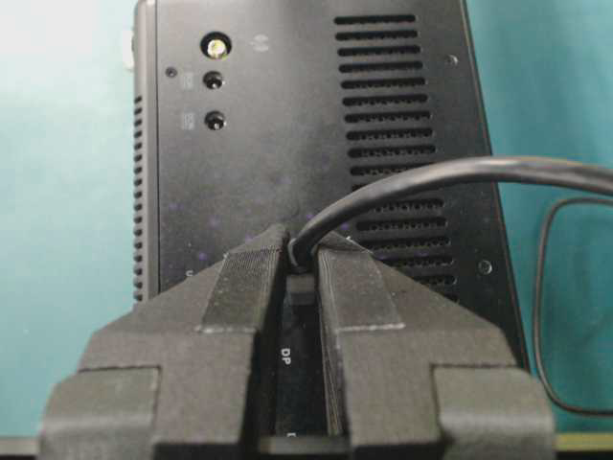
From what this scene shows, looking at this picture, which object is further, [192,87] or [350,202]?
[192,87]

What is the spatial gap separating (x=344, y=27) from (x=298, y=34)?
0.016 metres

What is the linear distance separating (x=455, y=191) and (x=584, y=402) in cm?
23.1

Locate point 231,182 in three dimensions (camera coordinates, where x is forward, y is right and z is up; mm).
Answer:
(195, -23, 18)

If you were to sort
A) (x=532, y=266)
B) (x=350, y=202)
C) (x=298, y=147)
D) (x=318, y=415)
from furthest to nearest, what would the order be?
1. (x=532, y=266)
2. (x=298, y=147)
3. (x=318, y=415)
4. (x=350, y=202)

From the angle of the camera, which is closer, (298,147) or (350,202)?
(350,202)

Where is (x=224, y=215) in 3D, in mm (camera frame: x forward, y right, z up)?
(193, -24, 7)

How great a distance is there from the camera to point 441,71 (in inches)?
8.19

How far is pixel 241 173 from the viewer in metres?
0.196

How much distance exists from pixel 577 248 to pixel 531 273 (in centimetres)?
3.4

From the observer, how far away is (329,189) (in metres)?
0.196

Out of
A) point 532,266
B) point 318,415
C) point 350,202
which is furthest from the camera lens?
point 532,266

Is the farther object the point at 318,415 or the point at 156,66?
the point at 156,66

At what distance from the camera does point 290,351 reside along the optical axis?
0.601 ft

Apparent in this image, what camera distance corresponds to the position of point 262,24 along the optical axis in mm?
210

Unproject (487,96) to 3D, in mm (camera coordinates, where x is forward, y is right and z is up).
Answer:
(417, 123, 96)

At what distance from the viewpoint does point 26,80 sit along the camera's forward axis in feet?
1.298

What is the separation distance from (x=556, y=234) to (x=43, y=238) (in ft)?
1.027

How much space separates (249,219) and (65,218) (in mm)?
219

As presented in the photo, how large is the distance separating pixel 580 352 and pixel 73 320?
299mm

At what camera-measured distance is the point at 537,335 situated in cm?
37.3

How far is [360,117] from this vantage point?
0.206 m

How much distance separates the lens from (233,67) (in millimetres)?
205
